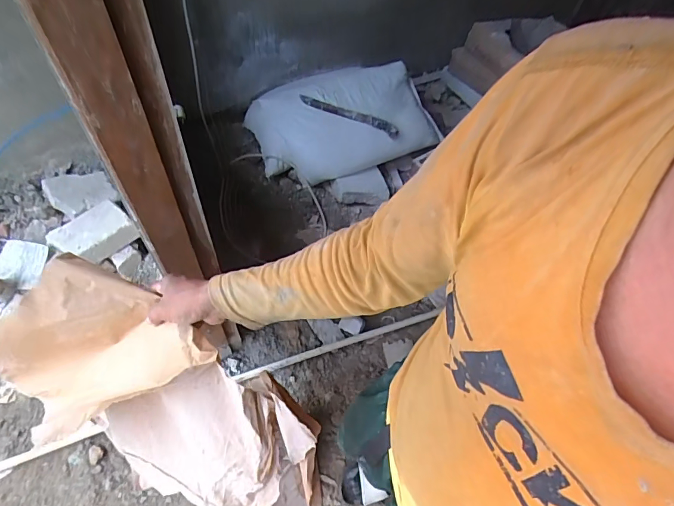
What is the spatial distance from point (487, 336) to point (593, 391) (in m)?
0.063

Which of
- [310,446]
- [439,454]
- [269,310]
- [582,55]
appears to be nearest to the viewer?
[582,55]

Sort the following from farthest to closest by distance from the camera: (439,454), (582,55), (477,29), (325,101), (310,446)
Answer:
1. (477,29)
2. (325,101)
3. (310,446)
4. (439,454)
5. (582,55)

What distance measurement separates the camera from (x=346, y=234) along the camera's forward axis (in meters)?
0.437

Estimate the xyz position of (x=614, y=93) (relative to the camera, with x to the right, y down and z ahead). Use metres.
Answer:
(0.135, -0.078, 0.203)

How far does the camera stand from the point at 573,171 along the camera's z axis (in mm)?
213

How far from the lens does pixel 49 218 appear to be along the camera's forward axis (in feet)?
4.897

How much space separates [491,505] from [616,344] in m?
0.168

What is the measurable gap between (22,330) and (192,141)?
1.025m

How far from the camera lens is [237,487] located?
53.6 centimetres

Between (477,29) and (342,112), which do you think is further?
(477,29)

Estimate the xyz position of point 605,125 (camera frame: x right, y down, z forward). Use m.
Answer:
(0.132, -0.063, 0.204)

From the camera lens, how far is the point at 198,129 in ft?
4.901

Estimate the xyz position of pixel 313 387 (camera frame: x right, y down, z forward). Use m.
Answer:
(-0.072, 0.409, 1.267)

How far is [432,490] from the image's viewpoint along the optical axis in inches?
13.71

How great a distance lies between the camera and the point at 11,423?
1.175 metres

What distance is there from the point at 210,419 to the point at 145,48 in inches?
17.52

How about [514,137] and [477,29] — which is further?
[477,29]

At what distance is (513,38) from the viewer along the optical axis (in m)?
1.941

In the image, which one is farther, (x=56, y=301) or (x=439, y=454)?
(x=56, y=301)

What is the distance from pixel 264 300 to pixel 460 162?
0.273m

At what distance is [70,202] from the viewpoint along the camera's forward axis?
1.451m

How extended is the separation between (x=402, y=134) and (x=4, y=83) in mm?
1285
